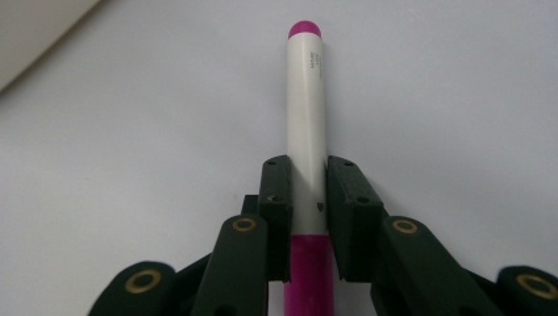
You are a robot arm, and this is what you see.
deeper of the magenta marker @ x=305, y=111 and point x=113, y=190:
point x=113, y=190
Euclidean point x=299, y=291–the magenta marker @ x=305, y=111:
57 mm
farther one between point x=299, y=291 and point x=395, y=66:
point x=395, y=66
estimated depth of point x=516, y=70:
128 mm
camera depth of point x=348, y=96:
128 mm
